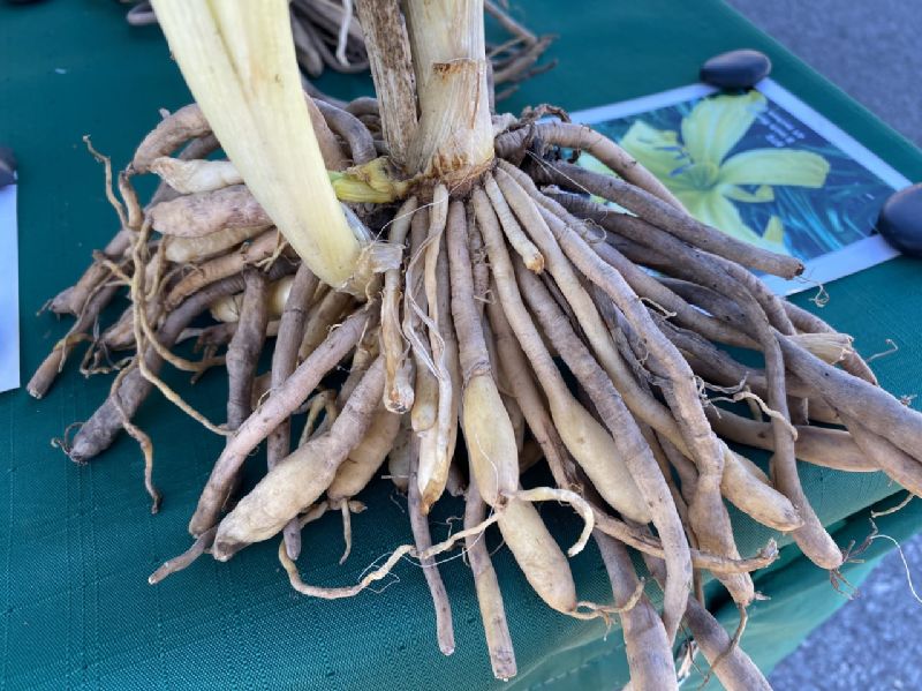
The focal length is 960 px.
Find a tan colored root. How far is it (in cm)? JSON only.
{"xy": [675, 390], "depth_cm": 39.7}
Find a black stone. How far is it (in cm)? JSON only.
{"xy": [735, 69], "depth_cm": 68.8}
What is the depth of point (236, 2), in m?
0.335
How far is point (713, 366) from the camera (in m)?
0.446
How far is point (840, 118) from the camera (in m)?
0.671
